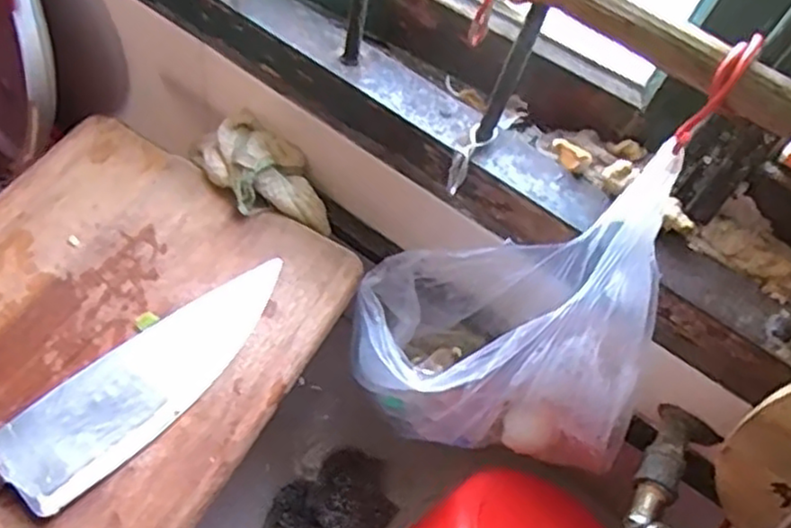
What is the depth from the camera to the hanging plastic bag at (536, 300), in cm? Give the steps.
Edges: (673, 138), (403, 433)
Actual size across the view ≈ 28.5 cm
Size in pixels = sqrt((673 - 403)^2 + (433 - 138)^2) = 400 px
Focal length ≈ 710 px
Distance = focal length * actual size / size in pixels = 710 * 28.5 / 400 = 50.6 cm
